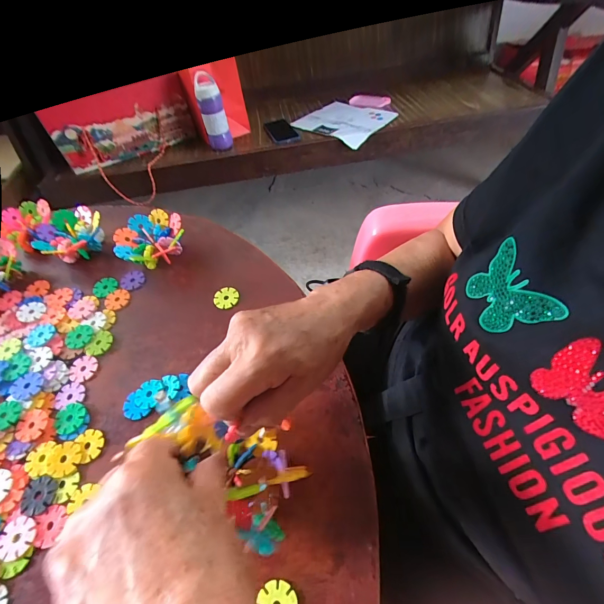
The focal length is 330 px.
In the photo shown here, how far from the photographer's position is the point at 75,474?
0.32 m

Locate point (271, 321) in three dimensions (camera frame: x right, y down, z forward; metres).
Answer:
(-0.020, 0.012, 0.211)

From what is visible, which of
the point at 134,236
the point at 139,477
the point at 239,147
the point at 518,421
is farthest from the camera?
the point at 239,147

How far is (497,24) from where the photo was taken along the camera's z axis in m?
1.14

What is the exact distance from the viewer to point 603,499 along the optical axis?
0.518 ft

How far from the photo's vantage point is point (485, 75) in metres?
1.21

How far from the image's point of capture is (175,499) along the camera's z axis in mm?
139

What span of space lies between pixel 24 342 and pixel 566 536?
520mm

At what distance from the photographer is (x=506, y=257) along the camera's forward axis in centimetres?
20.6

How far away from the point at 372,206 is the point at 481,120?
0.41 m

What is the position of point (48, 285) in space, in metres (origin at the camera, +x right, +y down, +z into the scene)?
(-0.344, -0.022, 0.447)

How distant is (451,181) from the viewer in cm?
121.0

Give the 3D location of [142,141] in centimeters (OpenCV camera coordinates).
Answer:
(-45.3, -45.6, 93.7)

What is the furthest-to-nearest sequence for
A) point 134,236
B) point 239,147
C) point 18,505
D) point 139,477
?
1. point 239,147
2. point 134,236
3. point 18,505
4. point 139,477

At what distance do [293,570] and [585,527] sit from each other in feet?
0.69

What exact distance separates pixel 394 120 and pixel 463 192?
46.8 centimetres

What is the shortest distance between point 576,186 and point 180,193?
976mm

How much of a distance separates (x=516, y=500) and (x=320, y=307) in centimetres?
16.5

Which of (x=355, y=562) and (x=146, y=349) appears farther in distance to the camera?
(x=146, y=349)

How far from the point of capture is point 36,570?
0.28 meters

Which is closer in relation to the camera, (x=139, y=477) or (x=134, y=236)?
(x=139, y=477)

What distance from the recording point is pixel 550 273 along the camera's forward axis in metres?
0.19

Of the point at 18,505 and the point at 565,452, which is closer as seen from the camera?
the point at 565,452
